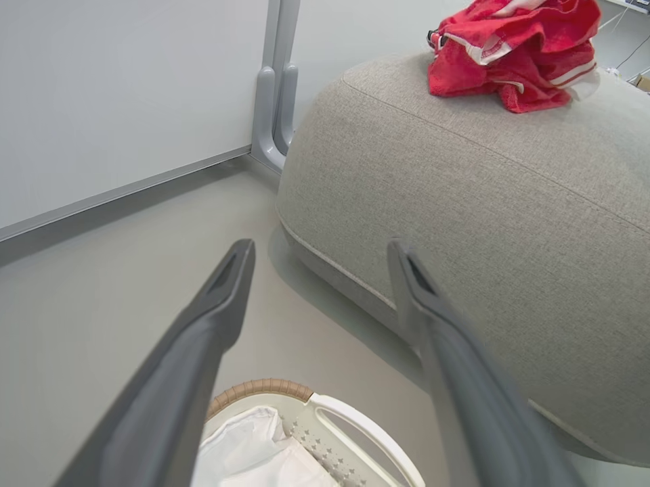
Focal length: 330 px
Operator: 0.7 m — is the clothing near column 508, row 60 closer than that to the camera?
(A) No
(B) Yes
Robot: (B)
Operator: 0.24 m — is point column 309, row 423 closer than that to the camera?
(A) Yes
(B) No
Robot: (B)
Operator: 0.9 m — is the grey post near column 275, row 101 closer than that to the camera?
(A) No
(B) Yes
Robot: (B)
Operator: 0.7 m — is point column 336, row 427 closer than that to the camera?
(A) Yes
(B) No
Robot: (A)
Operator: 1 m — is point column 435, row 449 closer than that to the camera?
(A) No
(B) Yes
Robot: (B)
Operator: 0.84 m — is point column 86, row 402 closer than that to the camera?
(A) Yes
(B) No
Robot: (A)
